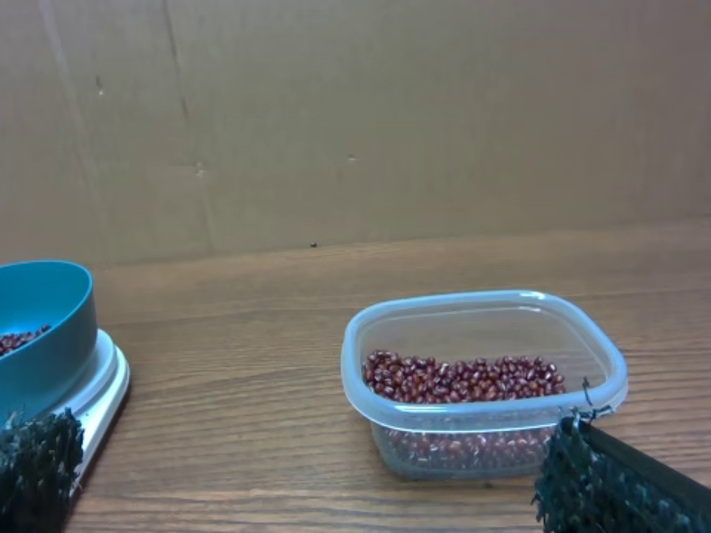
<question>What is the distance between the camera and the spot at pixel (568,165) in cm? Number only.</question>
<answer>60.6</answer>
<question>Which of these is closer to the viewer: the spot at pixel (177,25) or the spot at pixel (707,361)?</question>
<answer>spot at pixel (707,361)</answer>
<question>So how far away from us is the spot at pixel (350,364) in this picture in cm? Number only.</question>
<answer>28.9</answer>
<question>Farther one, the spot at pixel (150,382) or the spot at pixel (258,111)?</question>
<answer>spot at pixel (258,111)</answer>
<question>Depth estimate for the spot at pixel (476,28), please. (Unit: cm) Number only.</question>
<answer>53.6</answer>
